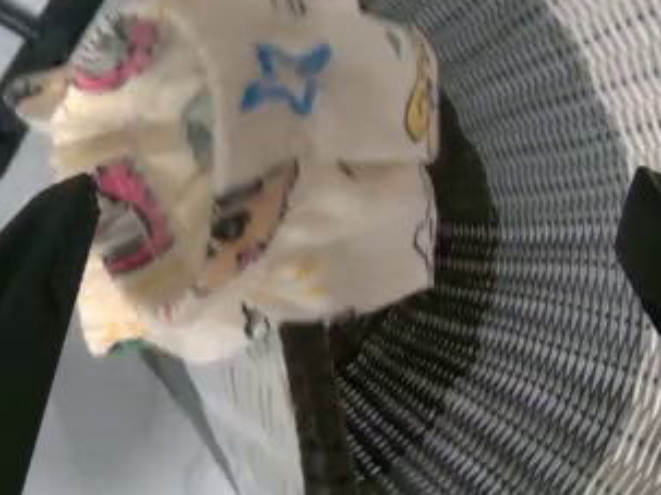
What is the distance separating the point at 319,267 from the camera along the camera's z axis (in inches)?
6.86

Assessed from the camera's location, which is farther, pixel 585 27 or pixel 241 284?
pixel 585 27

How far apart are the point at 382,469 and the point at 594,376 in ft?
0.651

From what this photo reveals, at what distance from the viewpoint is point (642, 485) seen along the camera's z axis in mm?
461

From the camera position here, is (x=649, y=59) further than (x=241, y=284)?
Yes

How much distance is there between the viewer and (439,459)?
23.36 inches

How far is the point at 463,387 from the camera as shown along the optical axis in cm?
61.7

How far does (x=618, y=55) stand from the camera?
43.0 centimetres

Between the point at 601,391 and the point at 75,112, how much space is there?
0.440 metres

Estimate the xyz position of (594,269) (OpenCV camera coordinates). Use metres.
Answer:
(0.191, 0.015, 0.522)

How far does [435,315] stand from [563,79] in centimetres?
26.3

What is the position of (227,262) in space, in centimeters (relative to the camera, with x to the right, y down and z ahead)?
(-2.5, 0.3, 17.0)

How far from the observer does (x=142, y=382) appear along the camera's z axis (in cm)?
67.0

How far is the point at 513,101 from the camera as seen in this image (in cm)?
52.3

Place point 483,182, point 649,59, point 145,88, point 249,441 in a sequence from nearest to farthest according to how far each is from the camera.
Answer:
point 145,88, point 249,441, point 649,59, point 483,182

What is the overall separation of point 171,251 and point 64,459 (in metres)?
0.545

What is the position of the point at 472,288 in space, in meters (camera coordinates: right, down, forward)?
(0.124, 0.036, 0.633)

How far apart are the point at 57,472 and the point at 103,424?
0.187ft

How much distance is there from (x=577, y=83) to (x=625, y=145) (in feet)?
0.166

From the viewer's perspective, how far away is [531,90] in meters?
0.502

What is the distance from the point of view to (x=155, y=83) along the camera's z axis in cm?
16.9

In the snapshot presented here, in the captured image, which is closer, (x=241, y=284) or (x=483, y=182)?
(x=241, y=284)

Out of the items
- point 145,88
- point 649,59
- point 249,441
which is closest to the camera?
point 145,88
